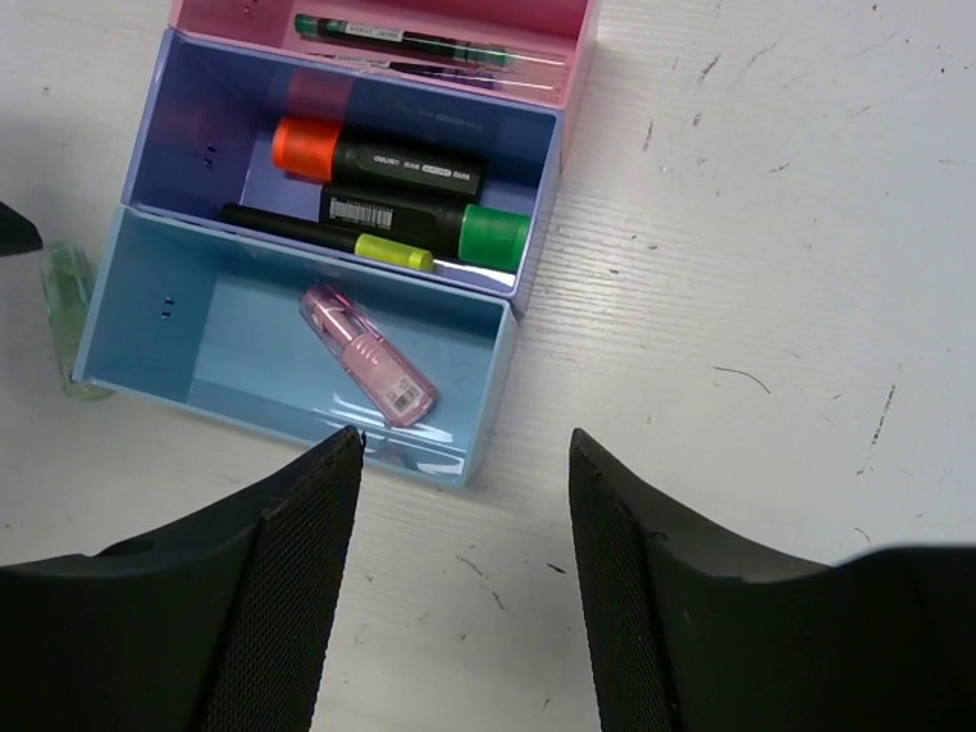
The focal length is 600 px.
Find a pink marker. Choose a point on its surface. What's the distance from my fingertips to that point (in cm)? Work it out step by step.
Where the fingertips would meet: pixel (463, 441), depth: about 14.9 cm
Pink marker: pixel (366, 354), depth: about 28.9 cm
Forward = object depth - fingertip depth = 28.9 - 14.9 = 14.0 cm
Right of the fingertips: about -5.2 cm
Down from the fingertips: about -2.6 cm
Distance = sqrt(forward^2 + right^2 + down^2) = sqrt(14.0^2 + (-5.2)^2 + (-2.6)^2) = 15.2 cm
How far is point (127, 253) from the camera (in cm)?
24.7
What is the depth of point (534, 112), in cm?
22.6
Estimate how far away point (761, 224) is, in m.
0.285
